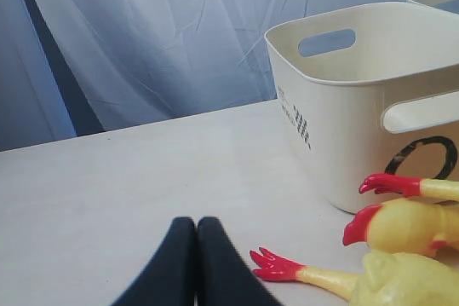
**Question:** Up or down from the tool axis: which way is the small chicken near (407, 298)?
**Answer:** Down

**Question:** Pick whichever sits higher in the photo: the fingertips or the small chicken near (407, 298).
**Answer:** The fingertips

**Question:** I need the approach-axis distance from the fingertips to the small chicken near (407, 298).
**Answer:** 9.0 cm

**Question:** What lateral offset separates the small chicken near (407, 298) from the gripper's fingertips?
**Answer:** Right 11.9 cm

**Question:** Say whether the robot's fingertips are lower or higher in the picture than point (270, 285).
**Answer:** Higher

